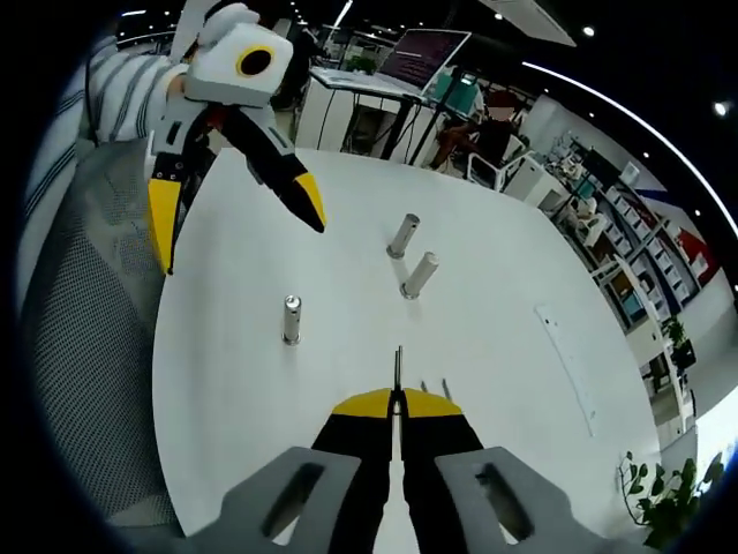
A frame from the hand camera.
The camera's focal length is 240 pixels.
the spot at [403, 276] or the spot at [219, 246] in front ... the spot at [219, 246]
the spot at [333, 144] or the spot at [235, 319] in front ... the spot at [235, 319]
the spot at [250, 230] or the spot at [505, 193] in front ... the spot at [250, 230]
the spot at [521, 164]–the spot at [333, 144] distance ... 257.2 centimeters
